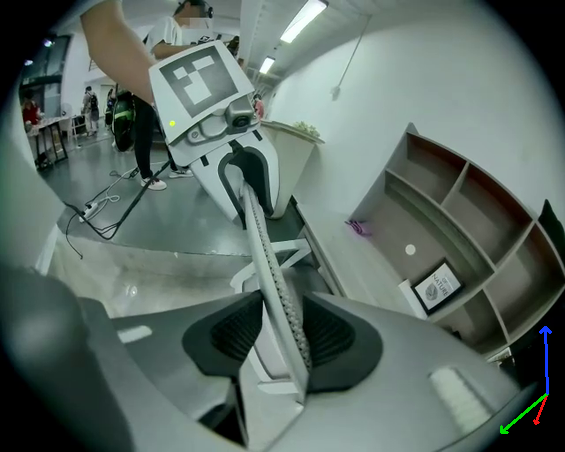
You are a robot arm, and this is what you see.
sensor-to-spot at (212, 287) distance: 830 mm
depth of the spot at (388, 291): 388 mm
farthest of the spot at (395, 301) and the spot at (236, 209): the spot at (395, 301)
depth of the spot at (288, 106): 1973 mm
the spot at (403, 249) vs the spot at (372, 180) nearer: the spot at (403, 249)
